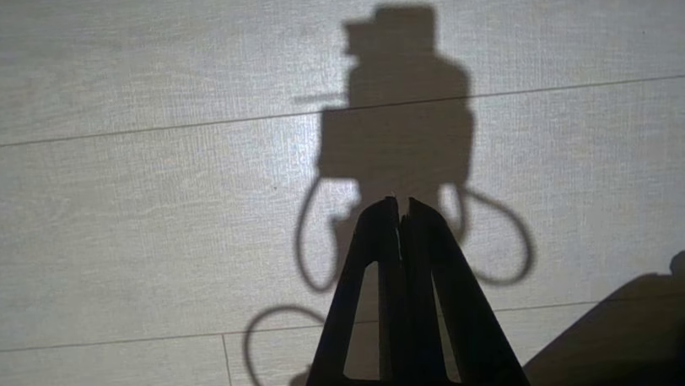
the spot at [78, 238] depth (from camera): 20.1 inches
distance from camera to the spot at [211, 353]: 20.5 inches
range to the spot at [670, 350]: 19.6 inches
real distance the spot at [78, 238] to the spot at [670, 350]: 22.2 inches
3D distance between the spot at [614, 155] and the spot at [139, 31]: 16.5 inches
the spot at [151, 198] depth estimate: 19.7 inches
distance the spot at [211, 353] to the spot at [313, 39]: 12.0 inches
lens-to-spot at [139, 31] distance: 18.8 inches
